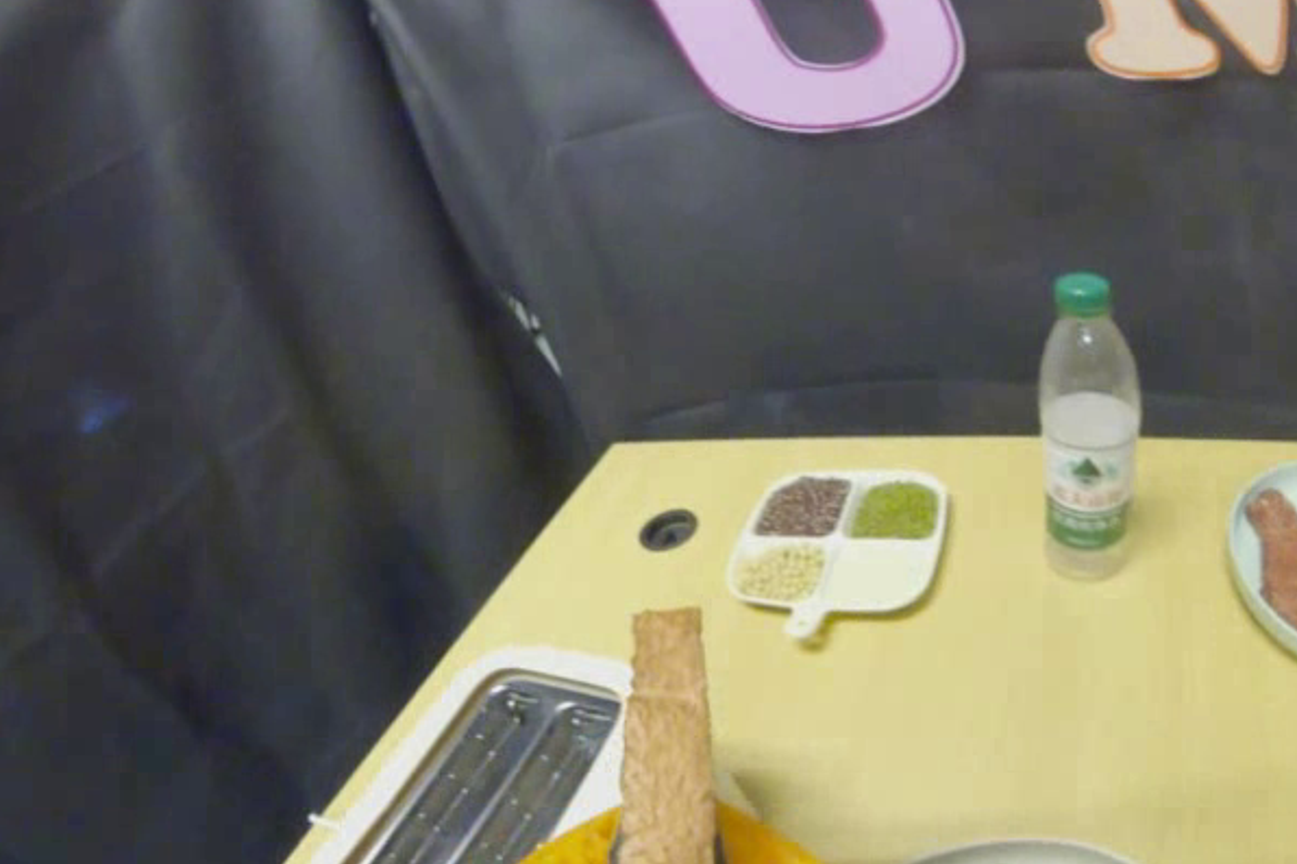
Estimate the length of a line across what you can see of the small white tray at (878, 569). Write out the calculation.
Real size ≈ 15.9 cm
Opposite edges: (730, 556), (941, 556)
Size in pixels = 941 - 730 = 211 px
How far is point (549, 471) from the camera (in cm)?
86.5
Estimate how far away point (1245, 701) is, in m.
0.305
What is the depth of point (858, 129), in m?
0.486
